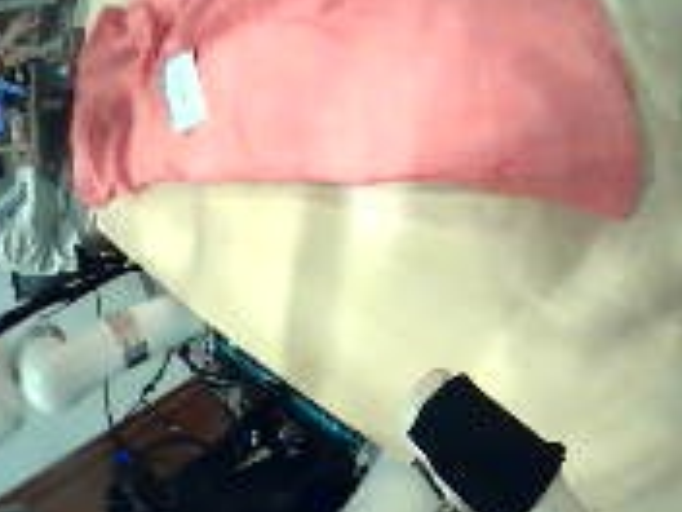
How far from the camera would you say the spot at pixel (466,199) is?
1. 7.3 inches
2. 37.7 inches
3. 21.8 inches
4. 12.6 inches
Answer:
1. 7.3 inches
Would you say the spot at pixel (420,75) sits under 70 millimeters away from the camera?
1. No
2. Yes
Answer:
1. No
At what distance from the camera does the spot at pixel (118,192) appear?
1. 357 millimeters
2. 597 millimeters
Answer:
1. 357 millimeters
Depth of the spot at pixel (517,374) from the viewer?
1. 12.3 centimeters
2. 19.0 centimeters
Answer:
2. 19.0 centimeters
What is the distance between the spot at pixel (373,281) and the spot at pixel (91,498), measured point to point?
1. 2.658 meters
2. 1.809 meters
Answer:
2. 1.809 meters
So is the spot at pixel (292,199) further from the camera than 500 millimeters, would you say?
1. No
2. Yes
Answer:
1. No
